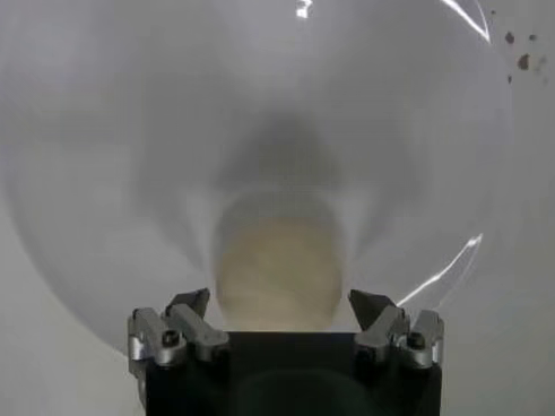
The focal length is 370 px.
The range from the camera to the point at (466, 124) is 26.6cm.
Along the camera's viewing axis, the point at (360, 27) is 24.9cm out.
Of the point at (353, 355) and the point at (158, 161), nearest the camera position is the point at (353, 355).
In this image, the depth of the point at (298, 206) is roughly 25.5cm.
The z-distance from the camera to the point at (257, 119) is 24.7cm.
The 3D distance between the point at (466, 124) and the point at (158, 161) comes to 21.5cm.
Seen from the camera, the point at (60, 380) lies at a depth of 24.2cm.
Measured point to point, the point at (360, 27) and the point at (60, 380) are 31.2cm apart.
